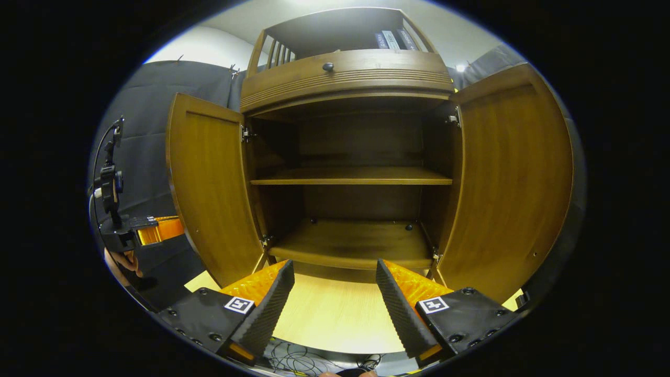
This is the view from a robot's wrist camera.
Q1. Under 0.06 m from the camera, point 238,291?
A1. No.

